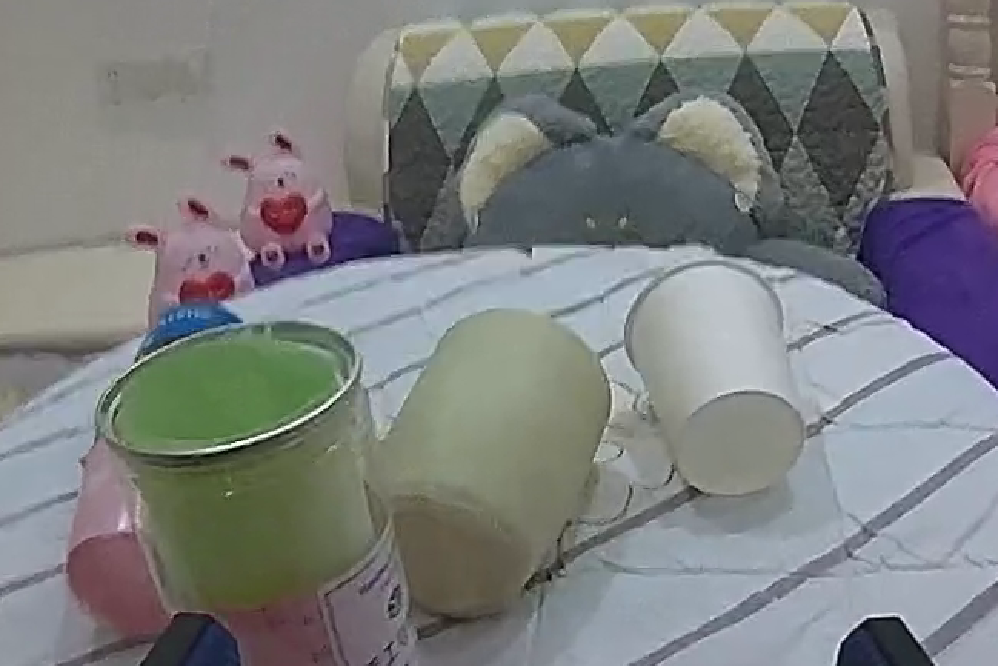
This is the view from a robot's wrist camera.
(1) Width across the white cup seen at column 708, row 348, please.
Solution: 0.059 m
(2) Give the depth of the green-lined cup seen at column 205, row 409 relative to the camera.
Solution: 0.237 m
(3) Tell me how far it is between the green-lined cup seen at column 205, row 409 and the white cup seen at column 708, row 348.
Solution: 0.206 m
